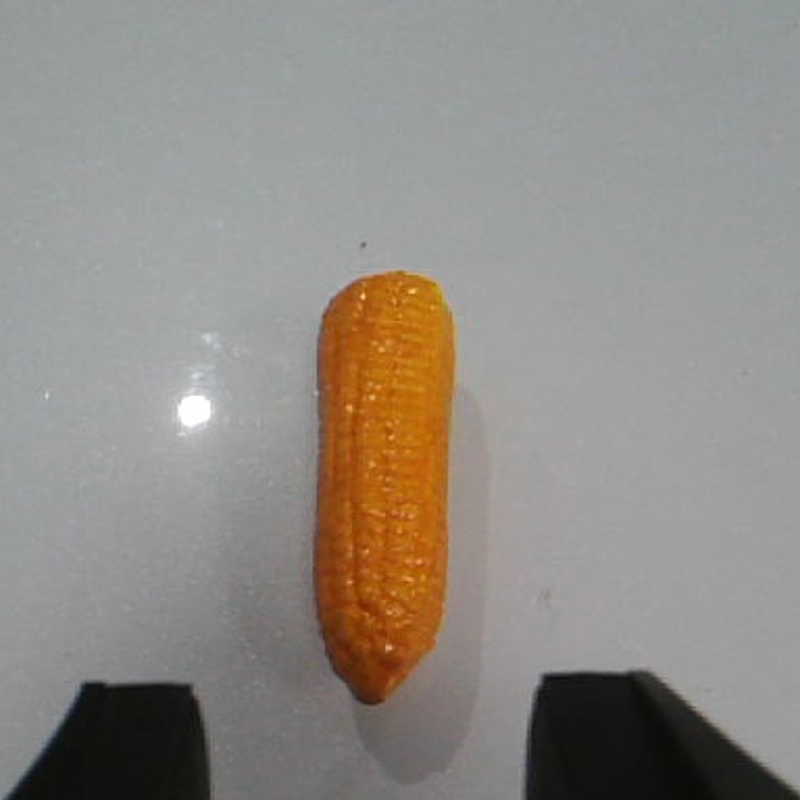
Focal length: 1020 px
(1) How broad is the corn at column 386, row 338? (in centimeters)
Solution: about 3.7 centimeters
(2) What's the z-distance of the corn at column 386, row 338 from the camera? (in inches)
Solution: about 12.2 inches
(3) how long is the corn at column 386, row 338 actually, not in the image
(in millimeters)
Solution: about 132 millimeters
